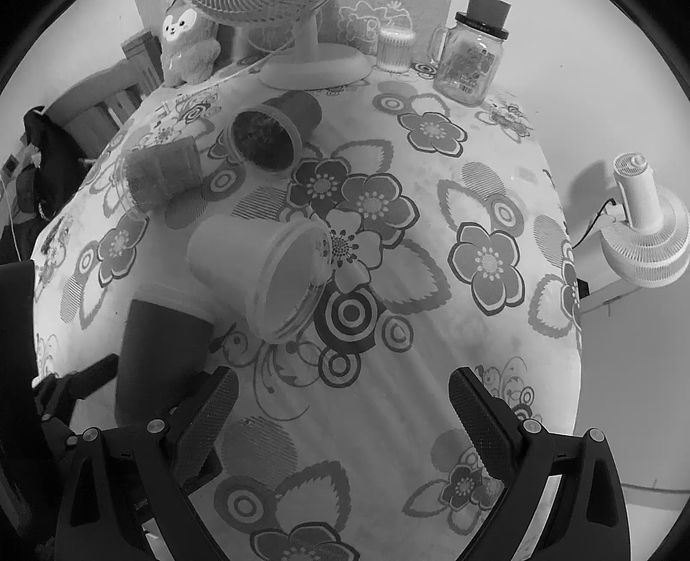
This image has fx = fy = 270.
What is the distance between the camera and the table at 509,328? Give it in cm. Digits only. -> 19.0
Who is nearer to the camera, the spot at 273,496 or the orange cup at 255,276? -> orange cup at 255,276
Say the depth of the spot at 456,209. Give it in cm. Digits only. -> 22.3
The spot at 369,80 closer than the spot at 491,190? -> No
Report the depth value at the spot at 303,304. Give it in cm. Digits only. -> 19.5
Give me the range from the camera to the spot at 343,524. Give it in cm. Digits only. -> 14.5
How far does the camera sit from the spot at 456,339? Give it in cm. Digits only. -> 18.8
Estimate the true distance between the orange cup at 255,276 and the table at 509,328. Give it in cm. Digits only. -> 19.8
